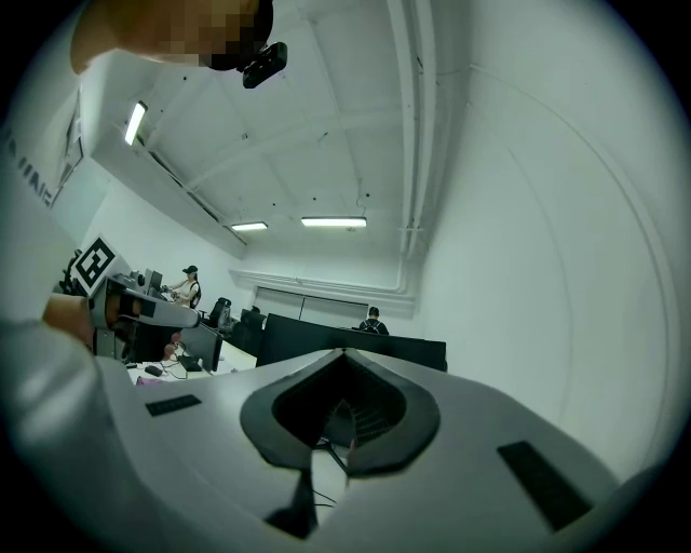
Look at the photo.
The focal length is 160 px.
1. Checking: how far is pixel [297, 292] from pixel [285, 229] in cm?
175
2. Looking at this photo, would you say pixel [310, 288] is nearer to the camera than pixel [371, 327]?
No.
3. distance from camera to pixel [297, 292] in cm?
437
